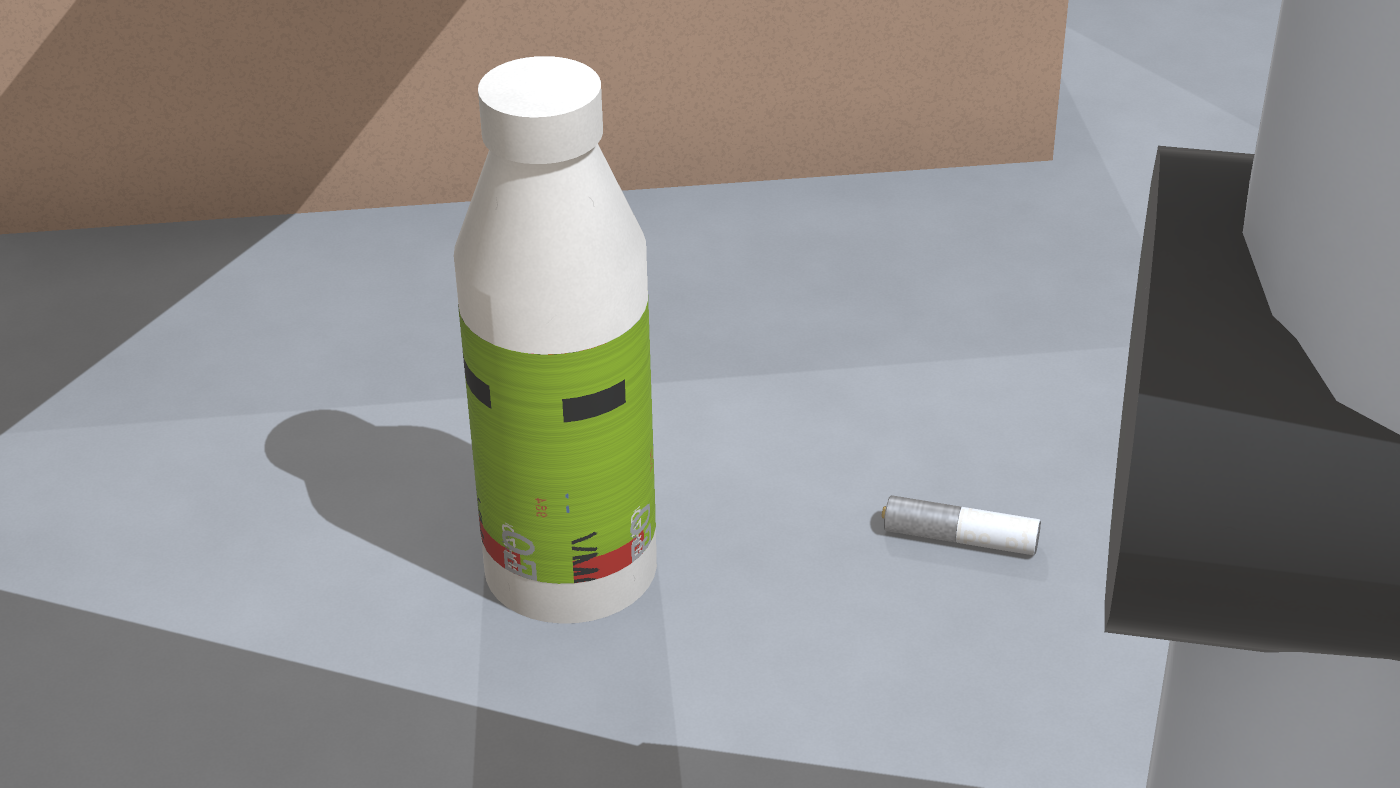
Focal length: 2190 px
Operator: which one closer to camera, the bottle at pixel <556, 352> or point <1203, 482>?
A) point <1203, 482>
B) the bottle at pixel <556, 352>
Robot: A
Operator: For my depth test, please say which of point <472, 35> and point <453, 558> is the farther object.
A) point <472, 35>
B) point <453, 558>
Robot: A
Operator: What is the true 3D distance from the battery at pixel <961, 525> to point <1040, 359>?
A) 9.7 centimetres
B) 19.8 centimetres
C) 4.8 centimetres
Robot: A
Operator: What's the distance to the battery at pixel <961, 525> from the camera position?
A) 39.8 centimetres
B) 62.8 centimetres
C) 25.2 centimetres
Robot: B
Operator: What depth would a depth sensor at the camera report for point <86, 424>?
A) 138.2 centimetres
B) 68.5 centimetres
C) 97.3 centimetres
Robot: B
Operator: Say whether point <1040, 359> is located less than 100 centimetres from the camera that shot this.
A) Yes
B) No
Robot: A
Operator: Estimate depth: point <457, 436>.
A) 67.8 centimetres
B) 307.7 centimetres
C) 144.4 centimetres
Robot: A
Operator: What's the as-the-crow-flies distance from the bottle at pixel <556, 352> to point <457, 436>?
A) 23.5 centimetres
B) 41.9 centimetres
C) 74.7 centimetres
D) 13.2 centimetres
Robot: D
